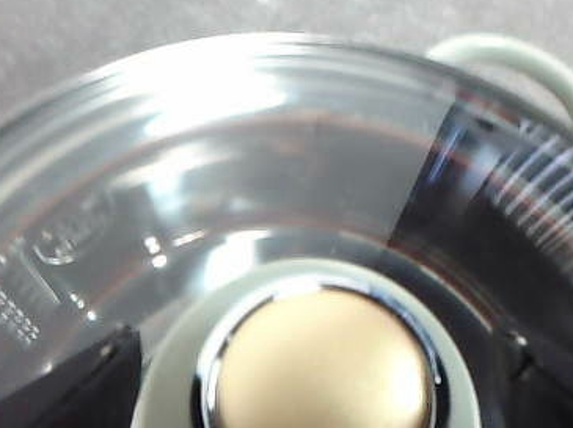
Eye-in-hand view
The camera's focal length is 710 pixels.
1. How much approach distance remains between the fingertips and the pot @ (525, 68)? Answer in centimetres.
14.1 centimetres.
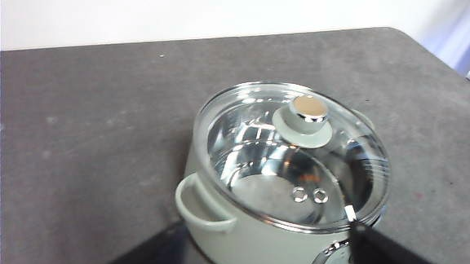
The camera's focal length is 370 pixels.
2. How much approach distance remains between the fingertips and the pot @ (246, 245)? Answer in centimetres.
20.7 centimetres.
